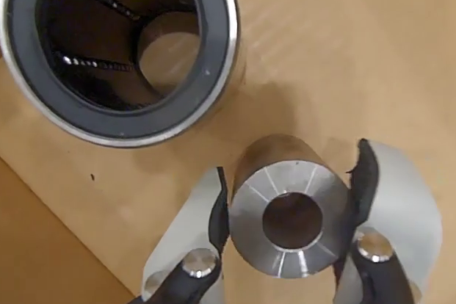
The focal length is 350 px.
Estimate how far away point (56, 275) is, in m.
0.13
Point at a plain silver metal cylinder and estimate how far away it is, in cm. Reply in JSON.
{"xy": [288, 201], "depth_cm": 10.4}
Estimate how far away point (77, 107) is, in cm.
7.2
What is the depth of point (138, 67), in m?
0.14
